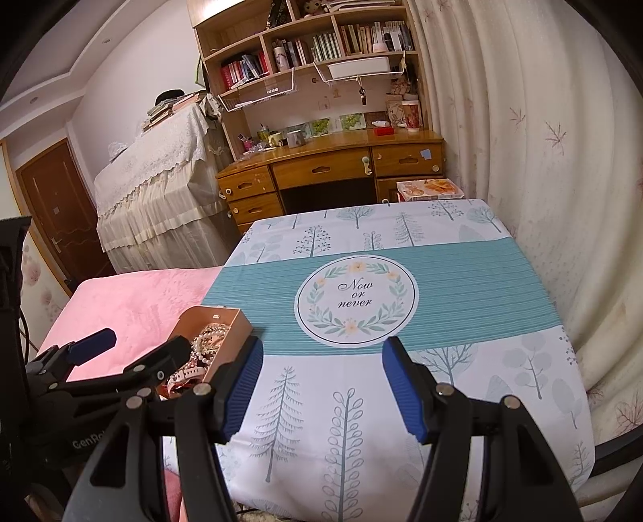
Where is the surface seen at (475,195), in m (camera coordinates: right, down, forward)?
(0.624, -0.333, 0.826)

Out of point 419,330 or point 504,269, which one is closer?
point 419,330

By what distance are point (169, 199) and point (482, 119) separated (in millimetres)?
1589

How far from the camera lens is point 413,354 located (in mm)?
295

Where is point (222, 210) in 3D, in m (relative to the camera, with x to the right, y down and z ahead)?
(-0.608, -0.406, 1.376)

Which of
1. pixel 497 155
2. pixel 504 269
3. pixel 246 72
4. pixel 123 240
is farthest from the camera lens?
pixel 123 240

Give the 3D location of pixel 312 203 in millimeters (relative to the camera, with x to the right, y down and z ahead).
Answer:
(-53, -397, 1298)

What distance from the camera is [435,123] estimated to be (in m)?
0.970

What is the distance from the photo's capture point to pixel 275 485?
0.199 metres

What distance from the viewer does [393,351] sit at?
10.2cm

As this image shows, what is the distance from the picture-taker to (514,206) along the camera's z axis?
49.3 centimetres

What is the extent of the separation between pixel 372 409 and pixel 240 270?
0.407 metres

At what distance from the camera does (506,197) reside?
0.524 m

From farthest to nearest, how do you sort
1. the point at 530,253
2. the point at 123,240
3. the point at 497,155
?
the point at 123,240, the point at 497,155, the point at 530,253

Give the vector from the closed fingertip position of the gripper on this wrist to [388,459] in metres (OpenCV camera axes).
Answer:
(0.069, 0.159, 0.074)

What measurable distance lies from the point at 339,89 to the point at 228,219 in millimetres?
1096

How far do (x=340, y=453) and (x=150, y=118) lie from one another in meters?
2.036

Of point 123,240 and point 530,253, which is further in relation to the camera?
point 123,240

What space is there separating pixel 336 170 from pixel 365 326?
938mm

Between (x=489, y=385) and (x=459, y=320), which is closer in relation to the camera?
(x=489, y=385)

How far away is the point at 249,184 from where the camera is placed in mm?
1204

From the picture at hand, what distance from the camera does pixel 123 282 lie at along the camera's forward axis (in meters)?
0.942

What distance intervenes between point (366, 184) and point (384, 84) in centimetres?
73.6

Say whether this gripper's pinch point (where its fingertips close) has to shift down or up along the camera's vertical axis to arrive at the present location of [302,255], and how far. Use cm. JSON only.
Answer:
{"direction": "up", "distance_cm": 8.1}

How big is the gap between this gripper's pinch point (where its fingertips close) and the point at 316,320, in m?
0.252

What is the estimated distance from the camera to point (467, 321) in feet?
1.004

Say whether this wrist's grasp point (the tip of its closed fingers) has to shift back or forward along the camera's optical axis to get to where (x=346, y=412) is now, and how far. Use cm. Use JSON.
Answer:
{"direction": "forward", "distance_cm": 12.8}
